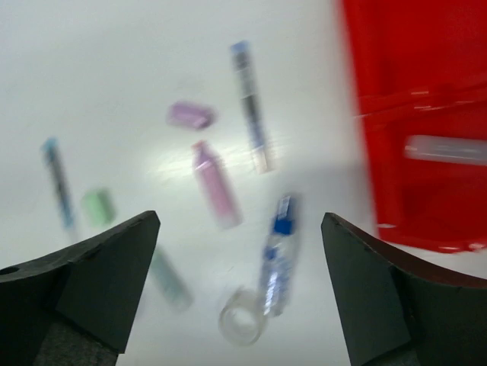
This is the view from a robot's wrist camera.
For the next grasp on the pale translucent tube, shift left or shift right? Right.
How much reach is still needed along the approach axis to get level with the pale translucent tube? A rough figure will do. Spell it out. One hundred twenty-three millimetres.
